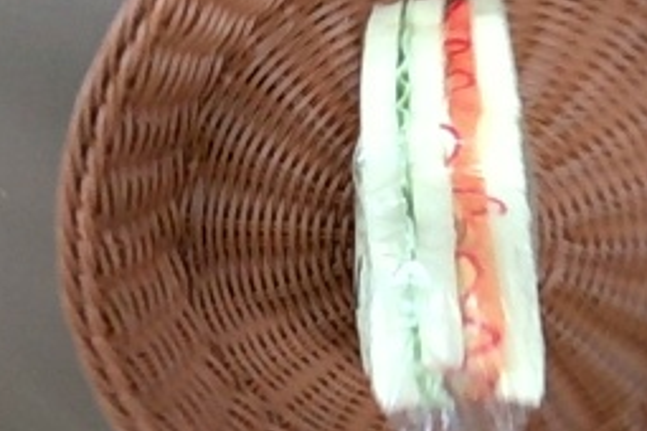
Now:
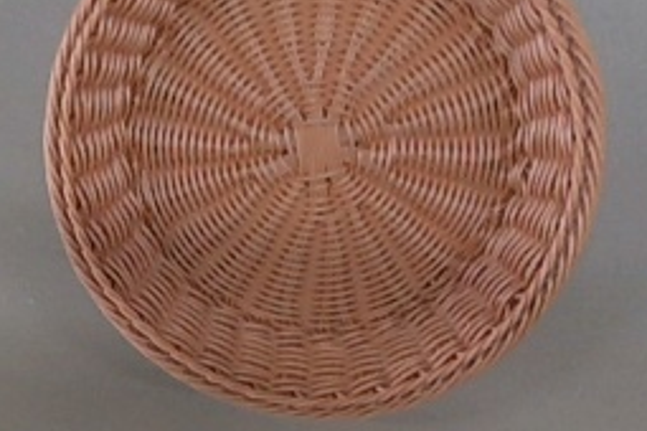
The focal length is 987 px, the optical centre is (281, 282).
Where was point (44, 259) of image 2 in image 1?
[22, 242]
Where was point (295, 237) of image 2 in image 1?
hidden
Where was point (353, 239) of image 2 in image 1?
hidden
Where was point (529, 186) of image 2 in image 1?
out of view
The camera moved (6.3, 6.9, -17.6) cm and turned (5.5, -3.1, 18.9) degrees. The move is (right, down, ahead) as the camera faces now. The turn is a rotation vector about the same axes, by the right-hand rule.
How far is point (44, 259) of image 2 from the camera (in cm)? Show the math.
Same point in image 1: (22, 242)
Lens distortion: small
Without the rotation = (22, 242) rotated by (-5.5, 3.1, -18.9) degrees = (93, 412)
Parallax in y = 412 - 259 = 153 px
Pixels from centre = 412 - 282 = 130 px
Depth = (focal length · move down - pixels from centre · move ahead) / parallax = (987 · 6.9 - 130 · (-17.6)) / 153 = (6810.3 - (-2288)) / 153 = 9098.3 / 153 = 59.5 cm
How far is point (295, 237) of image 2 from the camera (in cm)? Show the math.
Same point in image 1: hidden, so can't triangulate
Depth ≈ 57.0 cm
